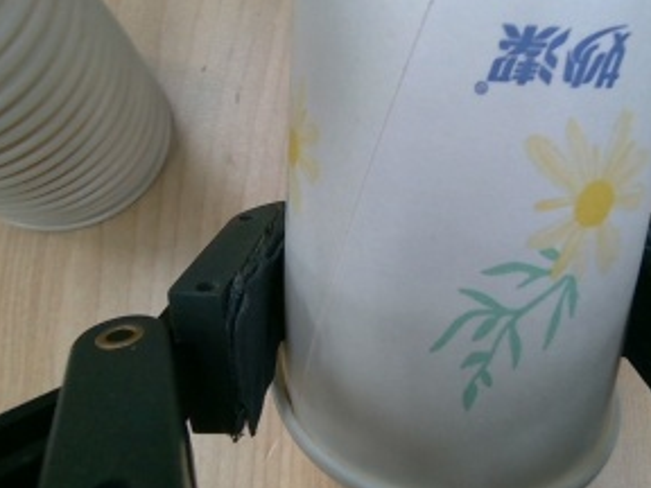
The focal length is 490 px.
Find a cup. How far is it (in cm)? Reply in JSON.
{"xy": [457, 186], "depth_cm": 6.3}
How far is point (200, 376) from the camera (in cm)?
7.2
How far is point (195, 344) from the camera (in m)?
0.070
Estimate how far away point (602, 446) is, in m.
0.087
